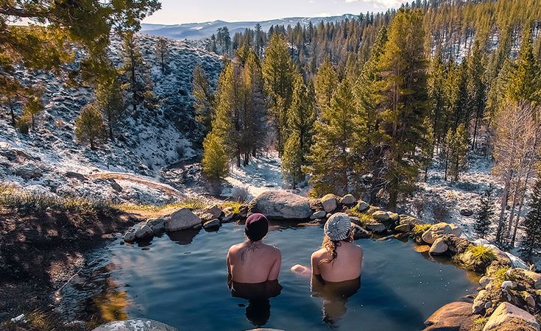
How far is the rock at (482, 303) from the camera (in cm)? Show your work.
Opposite edges: (486, 289), (475, 314)
Actual span ≈ 38.0 cm
Span in pixels = √((486 - 475)² + (314 - 289)²) = 27 px
Focal length ≈ 340 px
Distance = focal length · actual span / span in pixels = 340 · 38.0 / 27 = 478.5 cm
